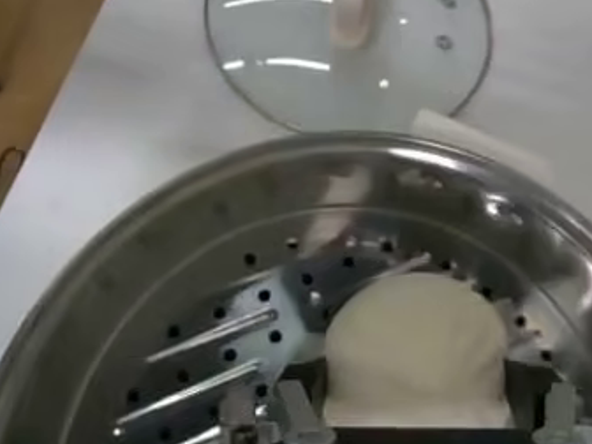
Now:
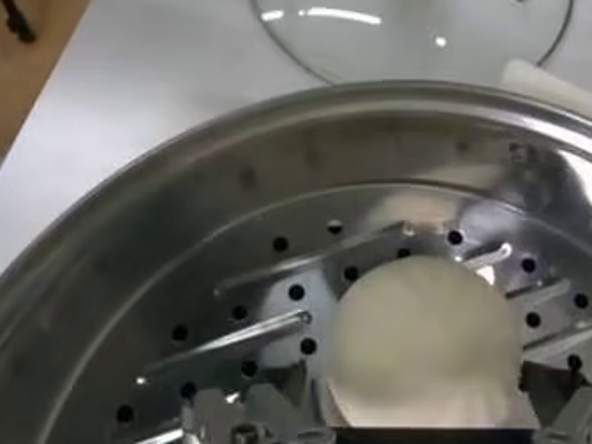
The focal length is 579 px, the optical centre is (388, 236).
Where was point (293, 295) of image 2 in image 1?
[262, 297]
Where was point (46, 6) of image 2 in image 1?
[10, 56]
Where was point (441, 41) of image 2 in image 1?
[384, 83]
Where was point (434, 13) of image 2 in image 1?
[373, 61]
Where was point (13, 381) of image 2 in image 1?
[52, 367]
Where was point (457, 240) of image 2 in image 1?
[389, 248]
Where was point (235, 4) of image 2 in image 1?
[199, 57]
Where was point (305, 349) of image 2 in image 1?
[273, 339]
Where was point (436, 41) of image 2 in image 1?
[379, 83]
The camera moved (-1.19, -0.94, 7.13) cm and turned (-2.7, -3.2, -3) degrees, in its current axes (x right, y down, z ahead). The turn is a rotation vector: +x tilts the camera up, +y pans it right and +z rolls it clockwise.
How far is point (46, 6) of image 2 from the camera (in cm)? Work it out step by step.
Same point in image 1: (10, 56)
Lens distortion: small
With the camera's turn undone = (10, 56) rotated by (2.7, 3.2, 3) degrees = (59, 14)
Shift in x = 59 - 46 = 13 px
Pixels from centre = 59 - 388 = -329 px
Depth = (focal length · move right - pixels from centre · move ahead) / shift = (579 · (-1.19) - (-329) · 7.13) / 13 = (-689.01 - (-2345.77)) / 13 = 1656.76 / 13 = 127.4 cm
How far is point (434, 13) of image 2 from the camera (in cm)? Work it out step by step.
Same point in image 1: (373, 61)
Lens distortion: small
With the camera's turn undone = (373, 61) rotated by (2.7, 3.2, 3) degrees = (415, 31)
Shift in x = 415 - 434 = -19 px
Pixels from centre = 415 - 388 = 27 px
Depth = (focal length · move right - pixels from centre · move ahead) / shift = (579 · (-1.19) - 27 · 7.13) / (-19) = (-689.01 - 192.51) / (-19) = -881.52 / (-19) = 46.4 cm
